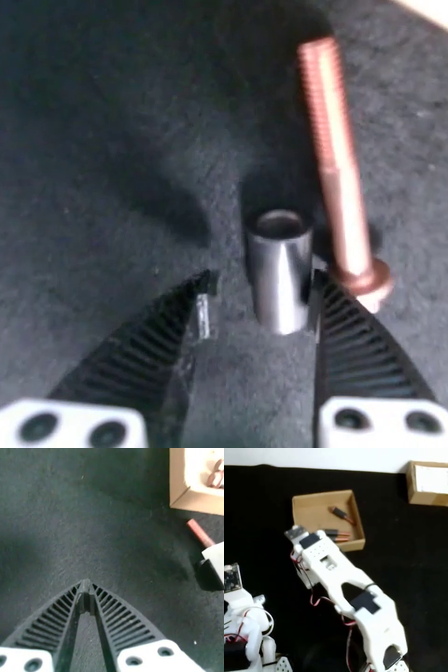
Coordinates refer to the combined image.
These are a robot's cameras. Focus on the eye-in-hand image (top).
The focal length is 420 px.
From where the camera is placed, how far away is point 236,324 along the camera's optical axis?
6.30 inches

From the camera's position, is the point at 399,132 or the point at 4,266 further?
the point at 4,266

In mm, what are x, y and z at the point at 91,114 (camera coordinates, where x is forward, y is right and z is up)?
(122, -38, 31)

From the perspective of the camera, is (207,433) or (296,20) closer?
(296,20)

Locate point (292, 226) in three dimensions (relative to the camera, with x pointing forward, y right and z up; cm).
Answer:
(12.4, 2.0, -0.1)

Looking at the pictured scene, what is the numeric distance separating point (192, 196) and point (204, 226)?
0.012 metres

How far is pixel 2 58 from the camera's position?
0.116 m

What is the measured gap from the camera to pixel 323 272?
13.1cm

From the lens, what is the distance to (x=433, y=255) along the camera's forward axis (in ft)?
0.448

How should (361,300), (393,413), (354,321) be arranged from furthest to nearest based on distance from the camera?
(361,300), (354,321), (393,413)

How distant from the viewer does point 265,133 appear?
4.74 inches

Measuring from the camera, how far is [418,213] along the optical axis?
13.0 centimetres

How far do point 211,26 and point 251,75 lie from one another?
0.62 inches

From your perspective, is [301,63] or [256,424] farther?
[256,424]

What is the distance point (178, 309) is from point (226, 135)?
51 millimetres

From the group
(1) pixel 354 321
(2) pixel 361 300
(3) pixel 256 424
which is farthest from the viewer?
(3) pixel 256 424

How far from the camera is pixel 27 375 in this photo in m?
0.183

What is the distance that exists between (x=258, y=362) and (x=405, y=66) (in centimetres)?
11.8

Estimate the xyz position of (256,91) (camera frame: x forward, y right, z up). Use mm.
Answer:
(115, 9, 36)

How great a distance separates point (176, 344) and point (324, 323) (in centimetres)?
3.7

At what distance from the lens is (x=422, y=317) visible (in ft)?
0.487

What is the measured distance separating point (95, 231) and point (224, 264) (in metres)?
0.045

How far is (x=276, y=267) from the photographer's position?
0.122 meters
